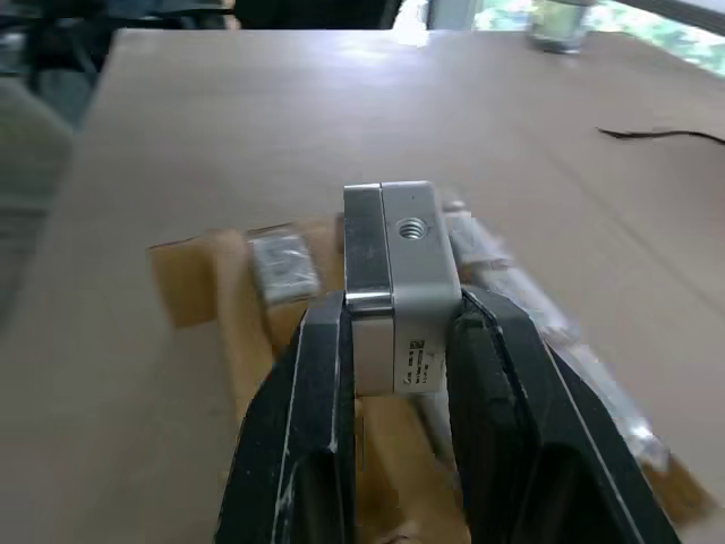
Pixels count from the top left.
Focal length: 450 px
closest between the spot at pixel column 288, row 404 and the spot at pixel column 674, row 258 - The spot at pixel column 288, row 404
the spot at pixel column 572, row 342 or the spot at pixel column 370, row 84 in front - The spot at pixel column 572, row 342
range to the spot at pixel column 570, row 350 - 7 in
the spot at pixel column 350, row 193 distance from lens - 4 in
the spot at pixel column 395, row 467 z-depth - 6 in
